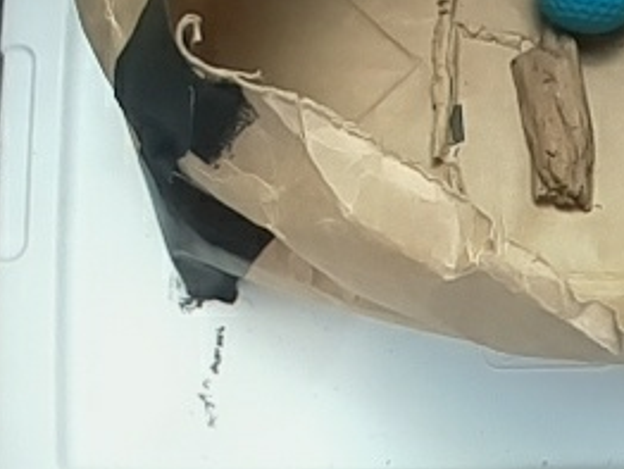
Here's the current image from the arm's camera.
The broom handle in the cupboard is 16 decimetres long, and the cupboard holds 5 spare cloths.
Has the spot seen at (415, 248) got more than 0.07 m of space between it and the camera?
yes
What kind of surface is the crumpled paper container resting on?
A smooth white surface
Does the spot seen at (534, 429) lie farther from the camera than the spot at pixel (341, 194)?
yes
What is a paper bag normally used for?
Holding or carrying things
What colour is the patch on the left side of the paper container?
Black
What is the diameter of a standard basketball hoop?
A standard basketball hoop is 18 inches, or about 46 centimetres, across on the inside.
Not the pixel distance, the real one: how far is the spot at pixel (341, 194) from the spot seen at (415, 248) (meters)? A rough figure will do.
0.02 m
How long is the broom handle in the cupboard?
16 decimetres
